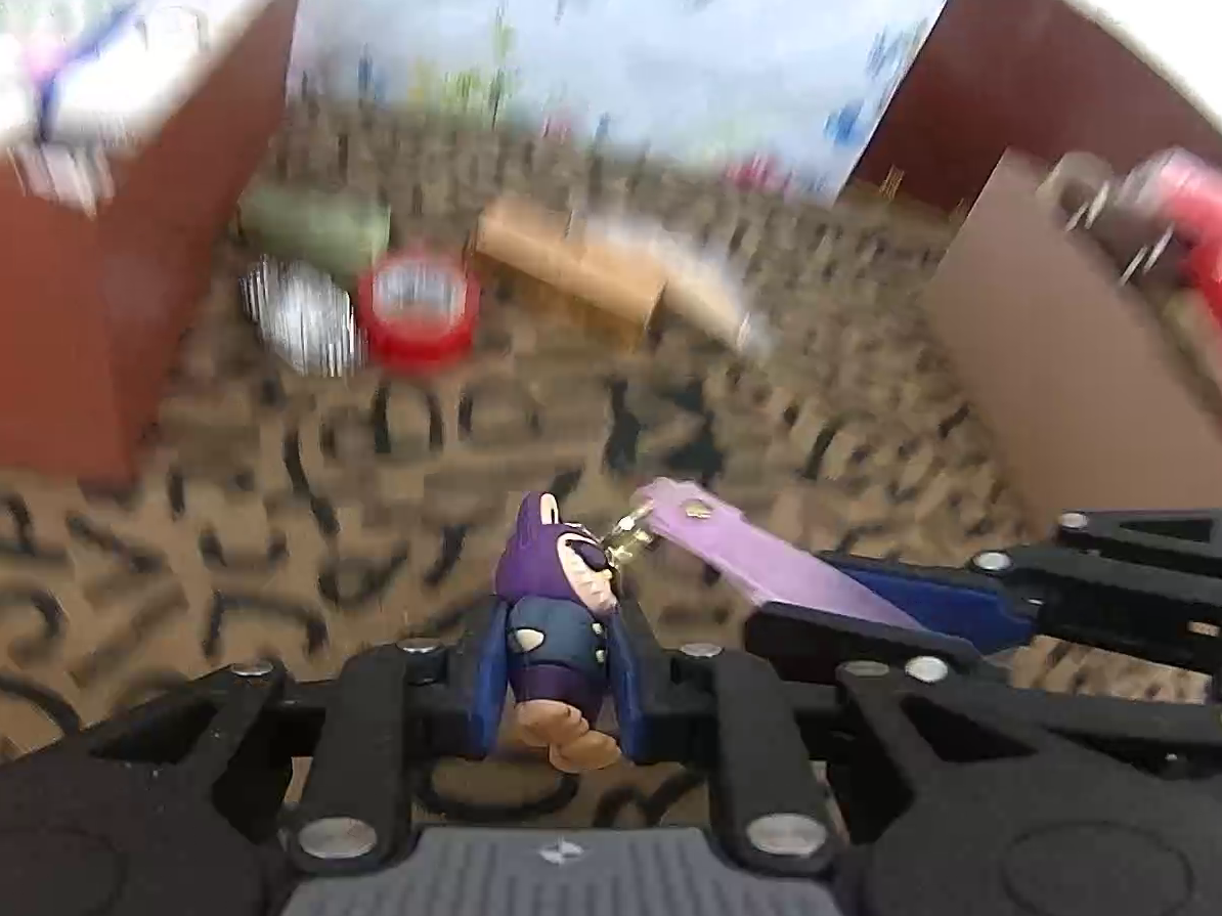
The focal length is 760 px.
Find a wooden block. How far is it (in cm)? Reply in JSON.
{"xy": [572, 271], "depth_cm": 31.3}
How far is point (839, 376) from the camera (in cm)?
35.8
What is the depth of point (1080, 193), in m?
0.311
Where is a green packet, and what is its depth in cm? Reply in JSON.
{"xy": [316, 220], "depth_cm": 28.7}
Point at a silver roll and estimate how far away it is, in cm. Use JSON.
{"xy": [301, 312], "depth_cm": 26.8}
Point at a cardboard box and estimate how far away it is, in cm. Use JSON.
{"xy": [1074, 343], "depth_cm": 31.1}
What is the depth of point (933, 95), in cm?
47.4
